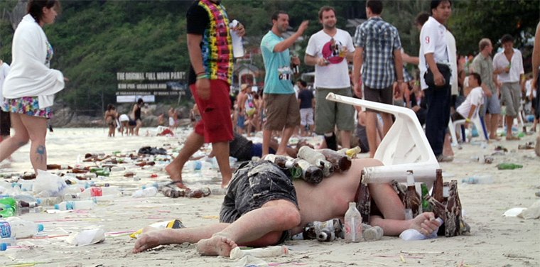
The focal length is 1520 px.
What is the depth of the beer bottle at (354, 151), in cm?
906.0
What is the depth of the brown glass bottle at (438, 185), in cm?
827.9
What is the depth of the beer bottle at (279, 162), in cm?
832.5
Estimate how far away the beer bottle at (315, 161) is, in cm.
837.2
